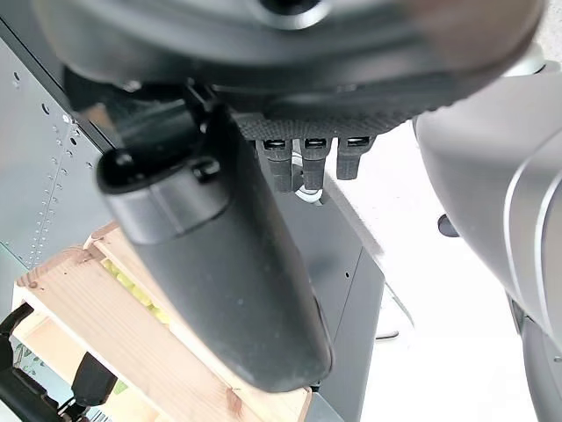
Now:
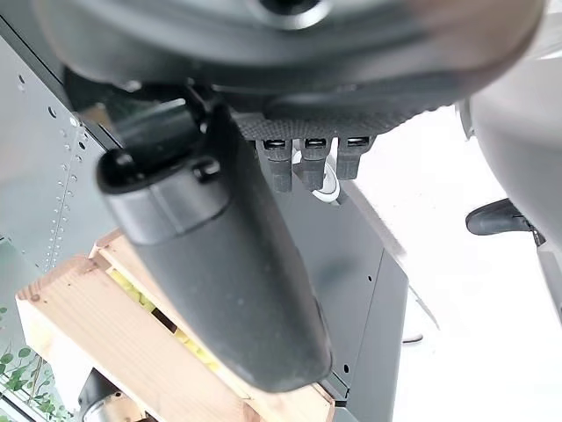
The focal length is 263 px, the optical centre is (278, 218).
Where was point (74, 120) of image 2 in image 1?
[66, 117]
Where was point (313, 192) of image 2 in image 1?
[297, 193]
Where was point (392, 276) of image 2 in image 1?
[369, 273]
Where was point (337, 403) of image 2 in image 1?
[312, 389]
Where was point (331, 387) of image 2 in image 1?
hidden
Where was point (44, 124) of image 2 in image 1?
[36, 119]
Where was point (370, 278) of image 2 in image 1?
[347, 274]
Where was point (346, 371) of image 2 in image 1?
hidden
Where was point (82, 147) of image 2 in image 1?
[74, 142]
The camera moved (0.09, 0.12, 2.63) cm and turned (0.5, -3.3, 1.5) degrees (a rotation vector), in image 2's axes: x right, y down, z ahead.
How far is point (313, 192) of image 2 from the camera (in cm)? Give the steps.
Same point in image 1: (297, 193)
Lens distortion: small
With the camera's turn undone = (297, 193) rotated by (-0.5, 3.3, -1.5) degrees = (312, 194)
Disparity in y = 194 - 192 = 2 px, too small to triangulate
Depth by eye ≈ 57.6 cm
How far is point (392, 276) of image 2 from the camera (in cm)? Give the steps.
Same point in image 1: (369, 273)
Lens distortion: small
With the camera's turn undone = (369, 273) rotated by (-0.5, 3.3, -1.5) degrees = (388, 274)
Disparity in x = 388 - 392 = -4 px, too small to triangulate
Depth by eye ≈ 63.9 cm
